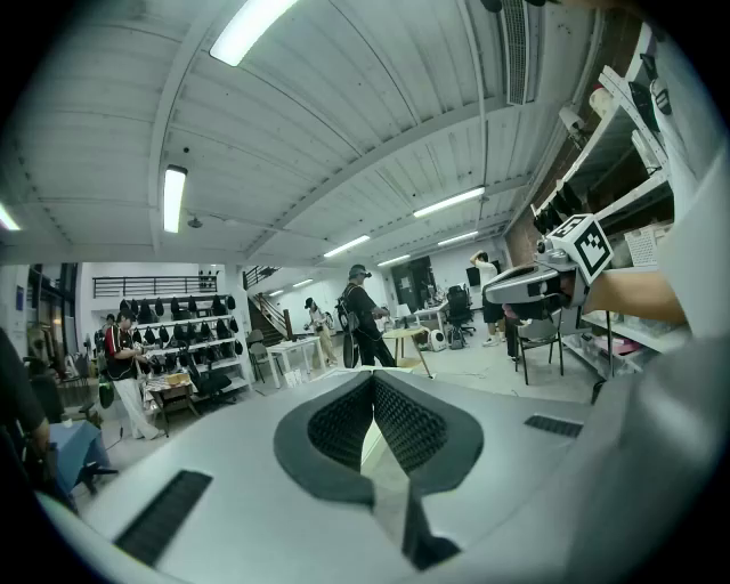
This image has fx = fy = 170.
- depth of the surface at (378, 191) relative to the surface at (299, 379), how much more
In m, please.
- 1.74 metres
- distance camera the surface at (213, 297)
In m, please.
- 2.45 metres
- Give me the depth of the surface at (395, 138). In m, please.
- 1.56 metres
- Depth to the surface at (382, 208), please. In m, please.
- 3.14 metres
